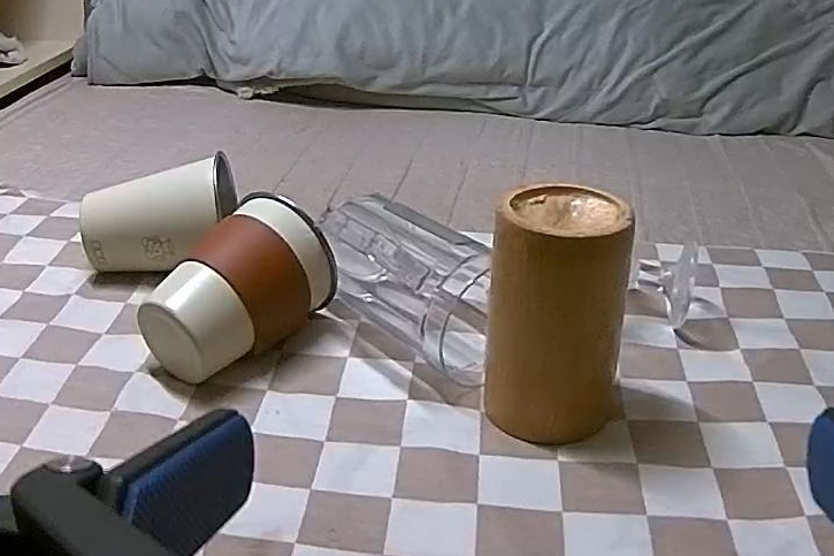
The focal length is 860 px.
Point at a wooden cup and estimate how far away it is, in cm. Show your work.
Pixel: (559, 313)
Endpoints: (541, 444), (569, 185)
Size in pixels = sqrt((569 - 541)^2 + (444 - 185)^2) = 261 px
Real size: about 13.6 cm
Depth = focal length * real size / size in pixels = 860 * 13.6 / 261 = 44.8 cm
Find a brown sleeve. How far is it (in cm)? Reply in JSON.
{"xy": [237, 284], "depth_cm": 45.2}
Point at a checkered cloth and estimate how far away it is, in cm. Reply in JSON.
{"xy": [404, 497], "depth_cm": 39.0}
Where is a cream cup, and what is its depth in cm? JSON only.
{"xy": [155, 211], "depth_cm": 52.7}
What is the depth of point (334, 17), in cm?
114.8
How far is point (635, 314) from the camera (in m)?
0.568
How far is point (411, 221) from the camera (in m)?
0.502
